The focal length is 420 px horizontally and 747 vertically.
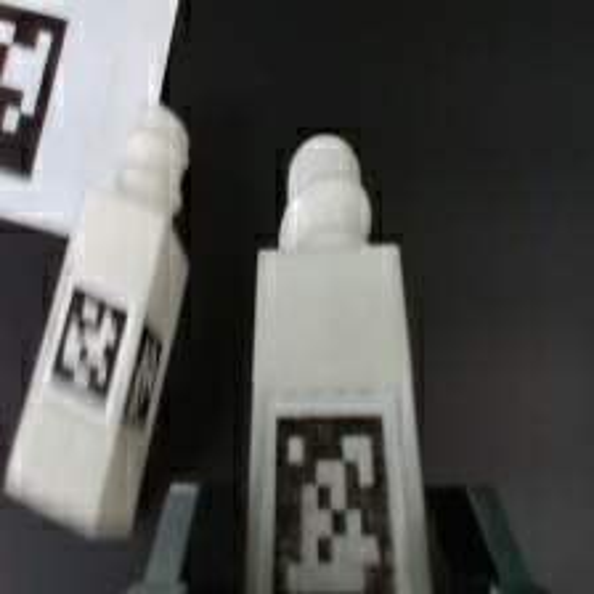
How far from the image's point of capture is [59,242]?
17.1cm

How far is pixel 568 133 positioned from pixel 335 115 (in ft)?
0.327

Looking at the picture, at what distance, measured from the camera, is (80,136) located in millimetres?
179

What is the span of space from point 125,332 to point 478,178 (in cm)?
14.1

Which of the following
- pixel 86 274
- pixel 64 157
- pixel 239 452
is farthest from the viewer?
pixel 64 157

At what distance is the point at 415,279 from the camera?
0.551 ft

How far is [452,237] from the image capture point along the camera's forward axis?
0.561ft

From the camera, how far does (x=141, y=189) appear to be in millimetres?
146

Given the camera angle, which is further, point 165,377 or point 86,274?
point 165,377

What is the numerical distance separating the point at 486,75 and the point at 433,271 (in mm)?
59

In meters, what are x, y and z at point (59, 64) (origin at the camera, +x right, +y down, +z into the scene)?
(-0.107, -0.056, 0.185)

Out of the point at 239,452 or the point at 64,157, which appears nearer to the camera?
the point at 239,452

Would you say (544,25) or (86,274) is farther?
(544,25)

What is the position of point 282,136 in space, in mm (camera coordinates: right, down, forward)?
(-8, -38, 180)

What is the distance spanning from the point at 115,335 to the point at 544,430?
0.153 meters

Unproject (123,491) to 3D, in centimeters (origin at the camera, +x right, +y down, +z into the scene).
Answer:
(-5.9, 3.7, 13.8)

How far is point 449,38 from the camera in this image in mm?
189

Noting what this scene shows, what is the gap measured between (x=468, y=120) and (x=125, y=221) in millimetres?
139

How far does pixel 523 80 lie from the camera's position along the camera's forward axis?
0.184 meters

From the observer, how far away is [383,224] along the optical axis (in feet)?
0.565

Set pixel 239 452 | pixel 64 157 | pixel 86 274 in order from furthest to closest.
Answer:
pixel 64 157
pixel 239 452
pixel 86 274

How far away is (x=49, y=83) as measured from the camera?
0.184 m

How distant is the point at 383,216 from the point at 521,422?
0.223 ft
